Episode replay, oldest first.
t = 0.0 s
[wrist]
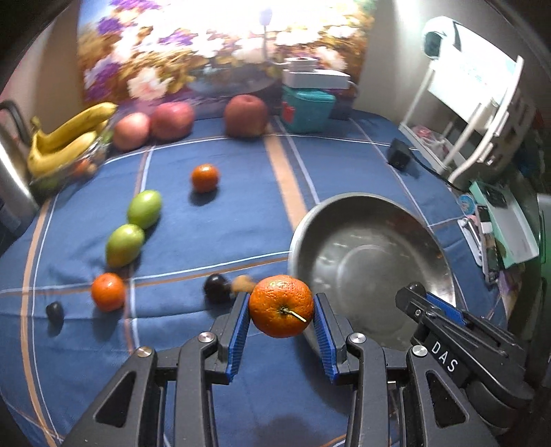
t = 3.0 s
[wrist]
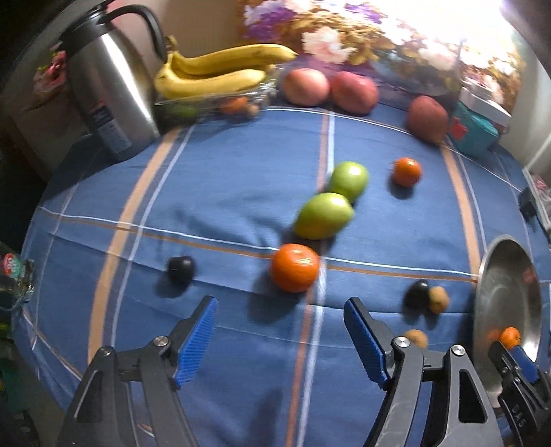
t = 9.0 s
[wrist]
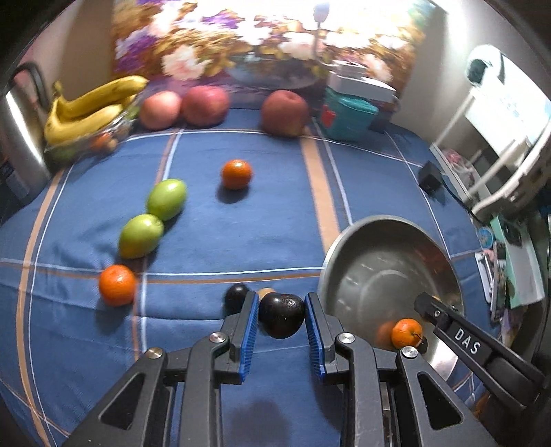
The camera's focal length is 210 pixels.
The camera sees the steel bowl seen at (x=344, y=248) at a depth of 20 centimetres.
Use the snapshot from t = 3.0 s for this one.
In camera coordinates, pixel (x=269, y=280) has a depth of 18 centimetres.
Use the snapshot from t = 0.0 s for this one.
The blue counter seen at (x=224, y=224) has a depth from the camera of 23 centimetres.
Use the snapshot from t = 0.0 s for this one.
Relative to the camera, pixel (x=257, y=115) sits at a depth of 29 centimetres.
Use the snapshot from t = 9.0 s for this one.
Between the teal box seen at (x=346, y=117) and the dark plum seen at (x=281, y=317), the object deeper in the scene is the teal box.
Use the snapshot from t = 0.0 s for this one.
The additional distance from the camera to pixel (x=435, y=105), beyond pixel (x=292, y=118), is 15 centimetres.
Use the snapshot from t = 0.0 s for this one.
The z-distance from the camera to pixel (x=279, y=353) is 18 centimetres.
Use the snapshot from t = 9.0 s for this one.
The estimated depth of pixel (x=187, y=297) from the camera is 18 centimetres.
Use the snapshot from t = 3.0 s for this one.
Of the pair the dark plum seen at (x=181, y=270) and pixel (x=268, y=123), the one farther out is pixel (x=268, y=123).
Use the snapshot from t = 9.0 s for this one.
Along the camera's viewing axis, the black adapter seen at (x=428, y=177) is 31 centimetres out.
